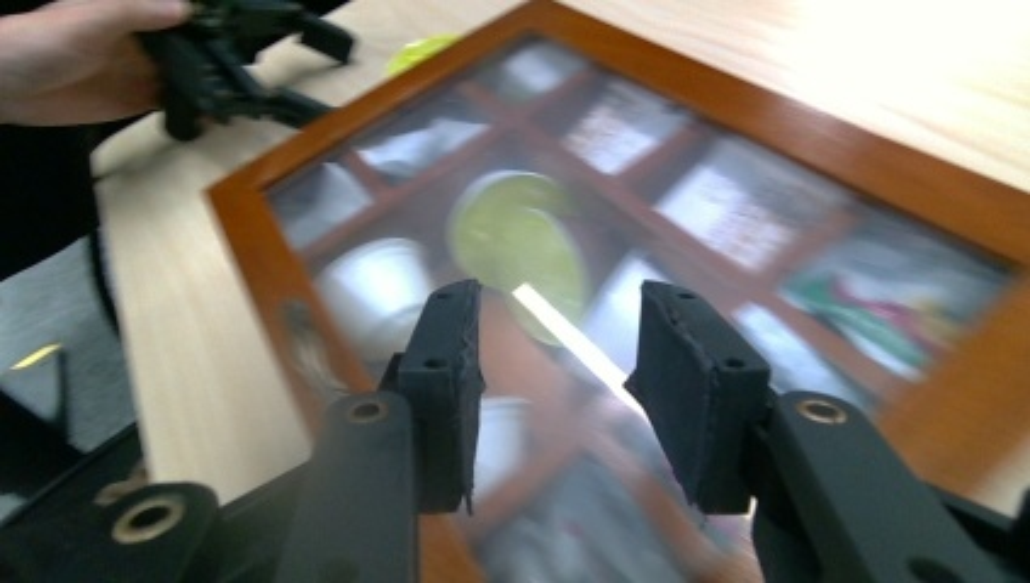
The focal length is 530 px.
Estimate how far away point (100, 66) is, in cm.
31.8
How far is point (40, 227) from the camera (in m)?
1.264
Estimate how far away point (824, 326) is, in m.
0.145
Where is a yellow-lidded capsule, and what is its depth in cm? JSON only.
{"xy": [523, 239], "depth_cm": 20.1}
